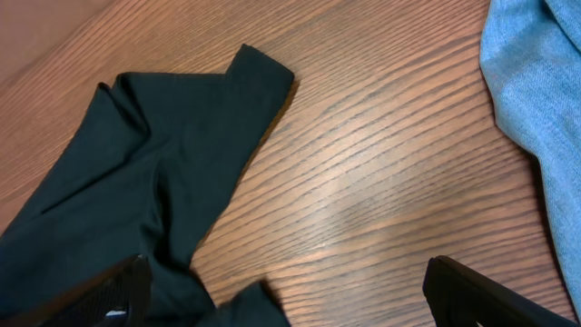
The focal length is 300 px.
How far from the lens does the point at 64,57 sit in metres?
0.401

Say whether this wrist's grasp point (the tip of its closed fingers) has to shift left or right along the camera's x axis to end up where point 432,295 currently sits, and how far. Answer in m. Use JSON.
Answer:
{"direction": "right", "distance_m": 0.045}

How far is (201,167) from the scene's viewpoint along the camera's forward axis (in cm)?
31.9

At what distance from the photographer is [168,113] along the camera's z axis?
1.107ft

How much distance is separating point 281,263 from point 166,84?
0.779ft

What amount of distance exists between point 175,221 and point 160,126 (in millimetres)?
110

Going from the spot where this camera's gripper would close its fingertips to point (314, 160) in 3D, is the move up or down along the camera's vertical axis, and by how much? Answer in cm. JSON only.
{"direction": "up", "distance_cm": 3.7}

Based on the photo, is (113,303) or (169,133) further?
(169,133)

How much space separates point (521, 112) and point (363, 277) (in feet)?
0.587

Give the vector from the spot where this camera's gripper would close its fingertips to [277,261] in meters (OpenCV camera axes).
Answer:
(-0.010, 0.061, 0.192)

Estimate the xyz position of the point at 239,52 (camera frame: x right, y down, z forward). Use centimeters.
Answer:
(-5.1, -11.5, 30.7)

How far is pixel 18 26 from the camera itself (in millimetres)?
380

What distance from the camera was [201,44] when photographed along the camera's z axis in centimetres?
33.1

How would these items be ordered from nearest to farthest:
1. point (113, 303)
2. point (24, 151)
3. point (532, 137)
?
point (113, 303) → point (532, 137) → point (24, 151)

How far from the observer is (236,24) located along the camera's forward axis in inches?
12.53

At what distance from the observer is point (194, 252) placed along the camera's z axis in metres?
0.316

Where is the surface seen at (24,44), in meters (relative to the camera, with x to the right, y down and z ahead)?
(-0.357, -0.159, 0.397)

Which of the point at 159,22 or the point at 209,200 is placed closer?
the point at 209,200

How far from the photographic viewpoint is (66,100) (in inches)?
15.51

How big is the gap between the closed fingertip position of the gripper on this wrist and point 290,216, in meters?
0.192

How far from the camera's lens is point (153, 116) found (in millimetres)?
344

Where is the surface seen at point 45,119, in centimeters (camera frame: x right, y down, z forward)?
(-33.6, -5.9, 40.4)

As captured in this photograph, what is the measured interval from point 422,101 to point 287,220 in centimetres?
16.3

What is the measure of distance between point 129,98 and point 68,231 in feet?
0.625

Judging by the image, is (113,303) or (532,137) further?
(532,137)

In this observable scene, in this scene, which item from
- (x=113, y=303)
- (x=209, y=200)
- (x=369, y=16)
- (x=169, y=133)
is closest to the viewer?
(x=113, y=303)

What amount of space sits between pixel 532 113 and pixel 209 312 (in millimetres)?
336
